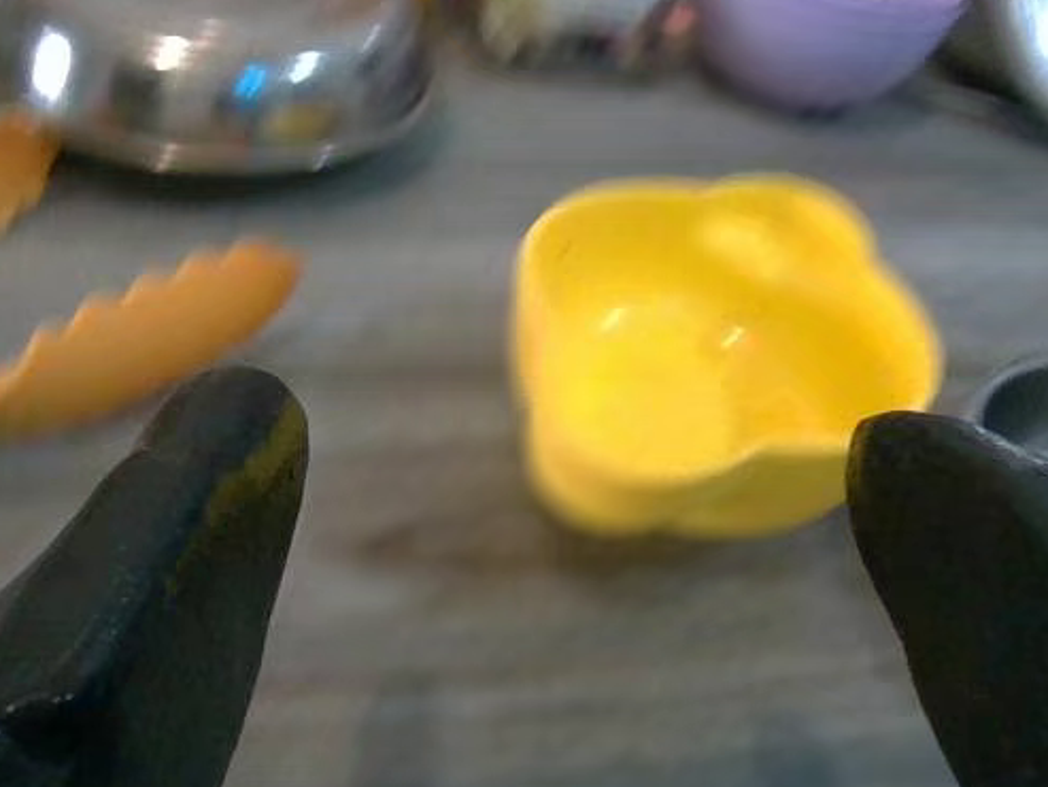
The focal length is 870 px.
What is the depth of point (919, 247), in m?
0.388
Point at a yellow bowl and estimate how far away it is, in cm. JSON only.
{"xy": [713, 332], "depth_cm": 26.8}
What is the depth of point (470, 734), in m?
0.190
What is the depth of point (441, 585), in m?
0.216
